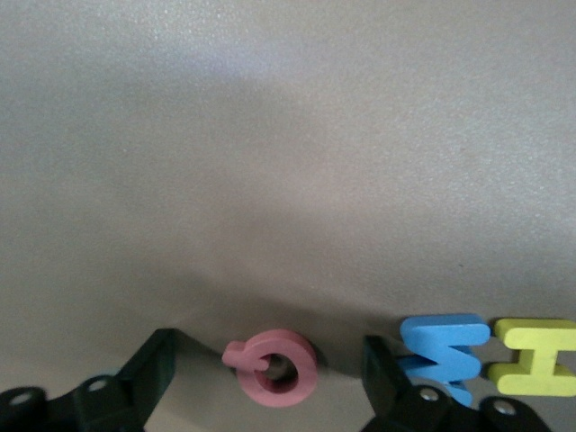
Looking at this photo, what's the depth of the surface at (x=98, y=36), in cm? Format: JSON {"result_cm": 11.9}
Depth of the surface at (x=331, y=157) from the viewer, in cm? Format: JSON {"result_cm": 12.5}
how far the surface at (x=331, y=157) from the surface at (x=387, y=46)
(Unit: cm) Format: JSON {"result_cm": 4.1}
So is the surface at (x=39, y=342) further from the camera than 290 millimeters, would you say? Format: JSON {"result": false}
